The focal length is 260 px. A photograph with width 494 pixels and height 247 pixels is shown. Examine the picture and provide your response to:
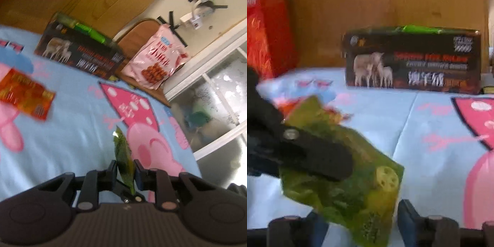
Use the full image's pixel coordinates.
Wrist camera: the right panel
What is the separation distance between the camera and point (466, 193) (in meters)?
0.173

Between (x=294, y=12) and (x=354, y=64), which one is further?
(x=294, y=12)

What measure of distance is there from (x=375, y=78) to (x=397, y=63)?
0.041 m

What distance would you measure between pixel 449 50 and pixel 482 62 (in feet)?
0.597

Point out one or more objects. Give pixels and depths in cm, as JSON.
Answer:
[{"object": "dark box", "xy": [414, 61], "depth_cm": 35.2}]

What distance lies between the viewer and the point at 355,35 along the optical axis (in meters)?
0.367

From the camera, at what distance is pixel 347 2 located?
0.504m

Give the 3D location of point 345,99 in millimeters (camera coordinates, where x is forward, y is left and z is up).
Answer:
(350, 33, 32)

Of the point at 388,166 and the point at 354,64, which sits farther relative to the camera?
the point at 354,64

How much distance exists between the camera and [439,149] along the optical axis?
0.225 m

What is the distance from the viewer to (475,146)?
0.730 feet

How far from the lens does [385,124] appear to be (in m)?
0.275

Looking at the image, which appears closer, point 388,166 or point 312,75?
point 388,166

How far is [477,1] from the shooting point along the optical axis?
42.9 centimetres

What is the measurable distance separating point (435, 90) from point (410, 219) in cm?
27.9

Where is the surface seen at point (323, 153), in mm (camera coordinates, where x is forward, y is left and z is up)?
(121, 22, -14)

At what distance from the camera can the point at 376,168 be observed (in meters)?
0.146
